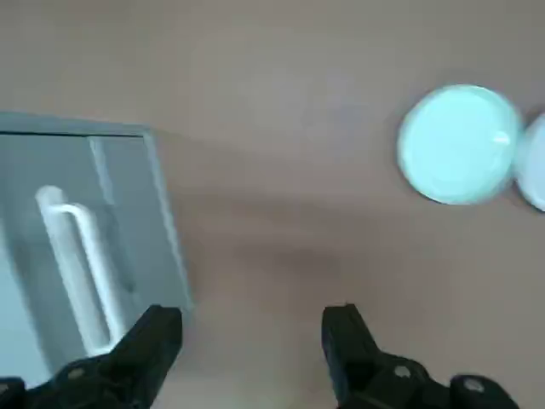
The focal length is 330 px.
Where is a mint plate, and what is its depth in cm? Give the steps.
Position in the image: (460, 155)
Edges: (442, 203), (471, 85)
Size in pixels = sqrt((471 - 442)^2 + (203 - 85)^2) = 122 px
Real size: about 18.9 cm
Depth = focal length * real size / size in pixels = 330 * 18.9 / 122 = 51.1 cm
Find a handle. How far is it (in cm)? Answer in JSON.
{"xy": [76, 255], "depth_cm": 34.6}
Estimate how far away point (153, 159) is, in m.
0.565
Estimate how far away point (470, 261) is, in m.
0.570
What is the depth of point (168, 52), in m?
0.539
